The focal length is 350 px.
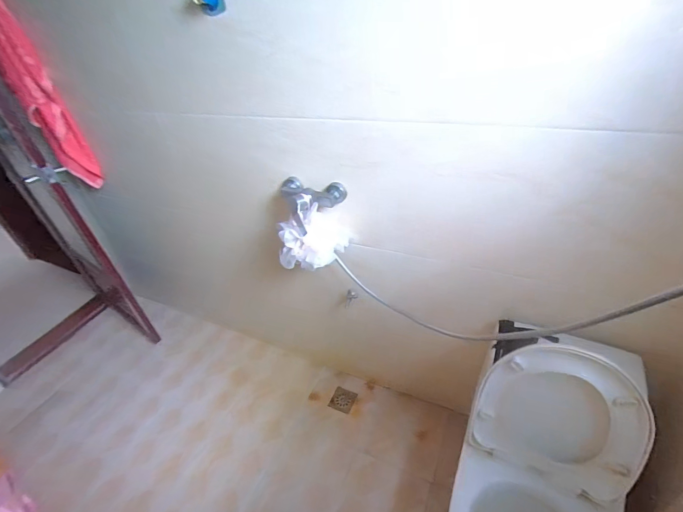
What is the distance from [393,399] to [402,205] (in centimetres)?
99.2

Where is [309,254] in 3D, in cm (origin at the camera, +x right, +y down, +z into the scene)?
(-9.4, -0.3, 104.6)

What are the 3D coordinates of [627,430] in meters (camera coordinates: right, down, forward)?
(0.616, 0.376, 0.764)

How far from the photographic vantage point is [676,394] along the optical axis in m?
0.911

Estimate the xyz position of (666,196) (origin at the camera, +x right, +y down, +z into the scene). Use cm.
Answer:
(72.0, -13.1, 78.3)

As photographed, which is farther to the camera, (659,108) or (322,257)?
(322,257)

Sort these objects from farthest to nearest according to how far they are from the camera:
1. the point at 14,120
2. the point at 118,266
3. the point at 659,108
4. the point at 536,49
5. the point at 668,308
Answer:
the point at 118,266 > the point at 14,120 > the point at 668,308 > the point at 536,49 > the point at 659,108

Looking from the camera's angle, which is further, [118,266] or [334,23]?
[118,266]

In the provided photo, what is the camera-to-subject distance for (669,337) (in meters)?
0.930

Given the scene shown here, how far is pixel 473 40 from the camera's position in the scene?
0.859m

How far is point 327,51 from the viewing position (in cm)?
91.5

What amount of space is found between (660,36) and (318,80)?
75.1cm

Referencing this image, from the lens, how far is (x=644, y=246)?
83.5 cm

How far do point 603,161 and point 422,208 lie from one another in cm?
45.3

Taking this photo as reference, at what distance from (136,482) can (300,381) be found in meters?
0.768

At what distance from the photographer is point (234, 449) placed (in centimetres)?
151.0

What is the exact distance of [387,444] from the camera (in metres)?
1.470

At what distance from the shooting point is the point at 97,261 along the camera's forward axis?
196.3 cm

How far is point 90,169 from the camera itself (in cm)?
156.0

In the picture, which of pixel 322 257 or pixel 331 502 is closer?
pixel 322 257

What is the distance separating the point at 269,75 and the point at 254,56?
5.9 cm

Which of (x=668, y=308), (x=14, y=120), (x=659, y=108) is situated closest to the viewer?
(x=659, y=108)

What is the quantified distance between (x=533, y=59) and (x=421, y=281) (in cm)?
66.0
